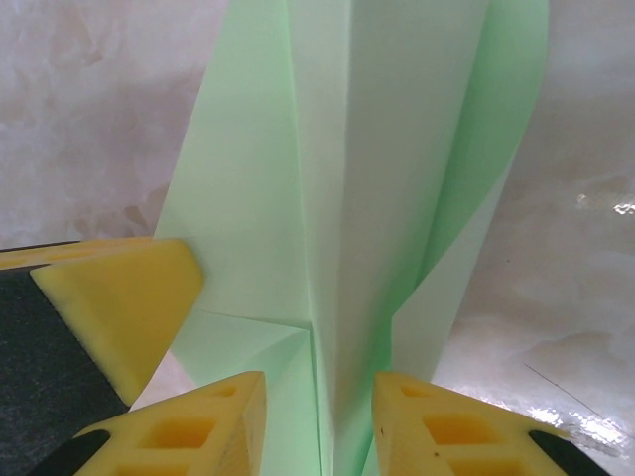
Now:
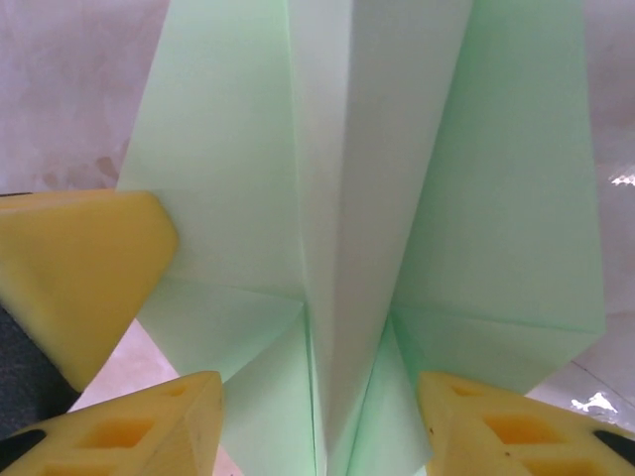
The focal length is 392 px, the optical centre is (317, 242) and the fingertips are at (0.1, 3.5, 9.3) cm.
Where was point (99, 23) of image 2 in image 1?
[132, 93]
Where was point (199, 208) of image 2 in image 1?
[220, 252]
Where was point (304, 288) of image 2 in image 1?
[309, 318]
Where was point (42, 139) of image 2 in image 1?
[76, 191]
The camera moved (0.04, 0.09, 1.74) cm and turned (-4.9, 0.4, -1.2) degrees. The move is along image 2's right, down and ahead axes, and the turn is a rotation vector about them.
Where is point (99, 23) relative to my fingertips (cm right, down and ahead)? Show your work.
Match in image 1: (132, 93)
Lens distortion: small
With the camera's turn undone = (132, 93) rotated by (4.9, -0.4, 1.2) degrees = (125, 49)
Shift in x = 125 - 99 = 26 px
Pixels from centre = 125 - 317 = -192 px
Depth = (focal length * move right - pixels from centre * move ahead) / shift = (392 * 0.04 - (-192) * 1.74) / 26 = (15.68 - (-334.08)) / 26 = 349.76 / 26 = 13.5 cm
Right of the camera ≈ -7.6 cm
Down from the camera ≈ -7.7 cm
Offset = (right, down, depth) - fingertips = (-7.6, -7.7, 13.5) - (0.1, 3.5, 9.3) = (-7.7, -11.2, 4.2) cm
Would the fingertips close on that exact spot? no
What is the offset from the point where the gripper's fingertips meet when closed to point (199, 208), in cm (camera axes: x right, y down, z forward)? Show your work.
Match in image 1: (220, 252)
Lens distortion: small
With the camera's turn undone = (220, 252) rotated by (4.9, -0.4, 1.2) degrees = (217, 216)
Shift in x = 217 - 199 = 18 px
Pixels from centre = 217 - 317 = -100 px
Depth = (focal length * move right - pixels from centre * move ahead) / shift = (392 * 0.04 - (-100) * 1.74) / 18 = (15.68 - (-174)) / 18 = 189.68 / 18 = 10.5 cm
Right of the camera = (x - centre x) * depth / focal length = (199 - 317) * 10.5 / 392 = -3.2 cm
Down from the camera = (y - centre y) * depth / focal length = (208 - 242) * 10.5 / 392 = -0.9 cm
Offset = (right, down, depth) - fingertips = (-3.2, -0.9, 10.5) - (0.1, 3.5, 9.3) = (-3.3, -4.4, 1.2) cm
Would the fingertips close on that exact spot? no
